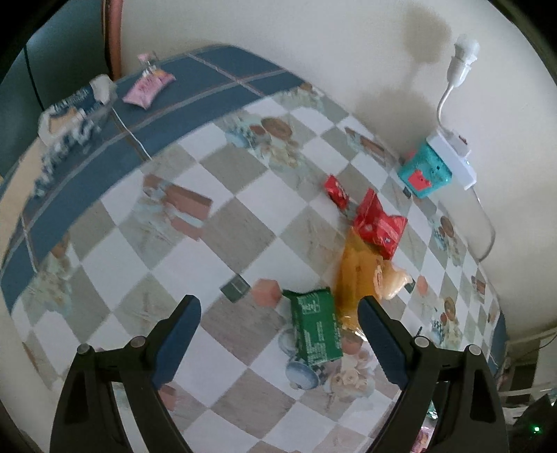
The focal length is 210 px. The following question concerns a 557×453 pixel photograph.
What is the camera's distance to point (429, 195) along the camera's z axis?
35.7cm

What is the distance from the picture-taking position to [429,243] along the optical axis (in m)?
0.31

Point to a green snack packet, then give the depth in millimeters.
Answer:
[315, 326], 182 millimeters

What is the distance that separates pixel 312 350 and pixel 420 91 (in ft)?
1.42

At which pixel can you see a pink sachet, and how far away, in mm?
(148, 85), 221 mm

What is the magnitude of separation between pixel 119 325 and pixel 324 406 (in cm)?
22.6

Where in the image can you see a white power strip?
[453,153]

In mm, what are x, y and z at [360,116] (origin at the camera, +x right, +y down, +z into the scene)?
(171, -253, 366)

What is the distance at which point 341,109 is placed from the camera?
357mm

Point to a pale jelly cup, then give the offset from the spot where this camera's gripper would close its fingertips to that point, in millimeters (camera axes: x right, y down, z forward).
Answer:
(393,282), offset (136, 15, 89)

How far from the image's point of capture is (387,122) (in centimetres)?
33.7

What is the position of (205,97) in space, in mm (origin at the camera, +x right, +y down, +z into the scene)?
(-117, -232, 278)

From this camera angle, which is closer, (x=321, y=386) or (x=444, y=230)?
(x=321, y=386)

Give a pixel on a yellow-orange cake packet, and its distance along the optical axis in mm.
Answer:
(352,275), 202 mm

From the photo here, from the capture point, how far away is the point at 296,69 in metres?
0.36

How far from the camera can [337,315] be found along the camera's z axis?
0.20m

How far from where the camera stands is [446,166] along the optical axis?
0.27 meters

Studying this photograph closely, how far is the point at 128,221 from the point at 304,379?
0.24m

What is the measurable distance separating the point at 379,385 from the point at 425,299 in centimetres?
14.9

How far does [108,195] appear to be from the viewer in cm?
18.6

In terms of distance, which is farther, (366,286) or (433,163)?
(433,163)

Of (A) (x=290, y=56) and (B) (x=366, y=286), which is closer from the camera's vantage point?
(B) (x=366, y=286)

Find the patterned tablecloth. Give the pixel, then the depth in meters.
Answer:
(195, 244), 0.201 meters
